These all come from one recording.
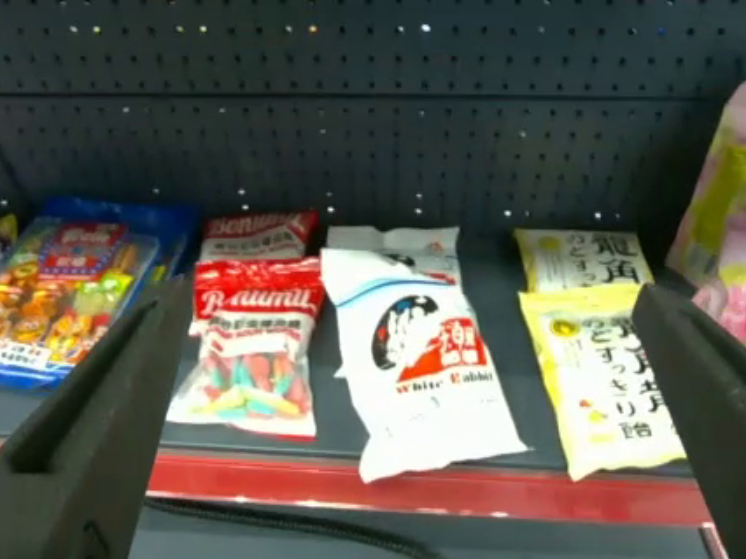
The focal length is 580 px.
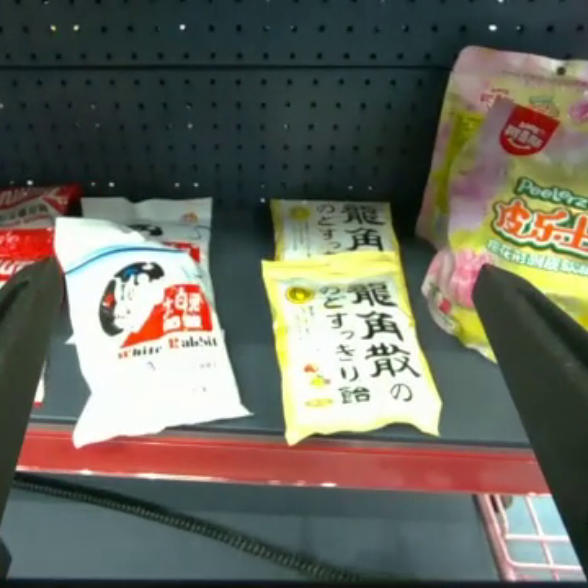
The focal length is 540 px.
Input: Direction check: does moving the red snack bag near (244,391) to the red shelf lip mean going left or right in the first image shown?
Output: right
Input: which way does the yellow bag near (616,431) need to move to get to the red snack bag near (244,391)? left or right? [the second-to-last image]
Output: left
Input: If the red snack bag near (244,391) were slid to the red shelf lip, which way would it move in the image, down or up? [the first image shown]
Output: down
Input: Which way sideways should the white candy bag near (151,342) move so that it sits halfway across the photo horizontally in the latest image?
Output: right
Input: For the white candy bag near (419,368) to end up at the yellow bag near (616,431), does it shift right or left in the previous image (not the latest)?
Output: right
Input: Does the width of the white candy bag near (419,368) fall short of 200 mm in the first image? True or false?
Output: true
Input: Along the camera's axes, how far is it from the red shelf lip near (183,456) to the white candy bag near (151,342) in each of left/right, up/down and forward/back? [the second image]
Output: left: 23 mm; up: 75 mm; forward: 10 mm
